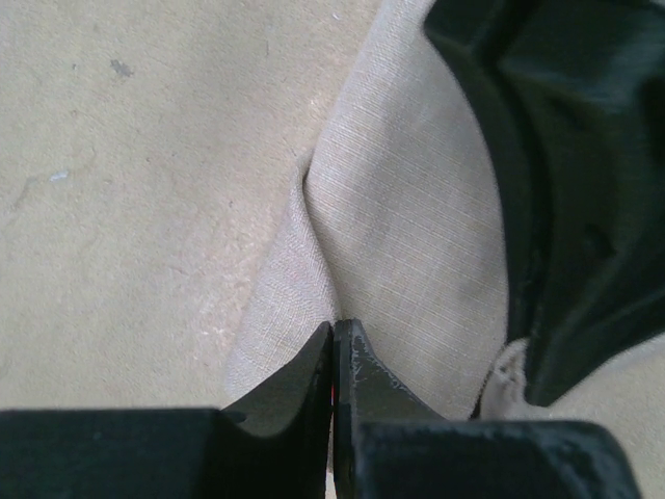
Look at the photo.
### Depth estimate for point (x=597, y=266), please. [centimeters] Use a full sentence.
Point (x=597, y=266) appears at a camera distance of 8.8 cm.

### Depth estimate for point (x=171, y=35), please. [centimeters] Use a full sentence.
Point (x=171, y=35) appears at a camera distance of 18.4 cm.

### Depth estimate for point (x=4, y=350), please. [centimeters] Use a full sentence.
Point (x=4, y=350) appears at a camera distance of 21.0 cm.

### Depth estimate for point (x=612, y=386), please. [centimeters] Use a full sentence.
Point (x=612, y=386) appears at a camera distance of 15.7 cm.

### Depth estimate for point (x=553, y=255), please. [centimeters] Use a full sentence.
Point (x=553, y=255) appears at a camera distance of 10.0 cm.

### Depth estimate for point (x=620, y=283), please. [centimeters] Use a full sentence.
Point (x=620, y=283) appears at a camera distance of 10.4 cm.

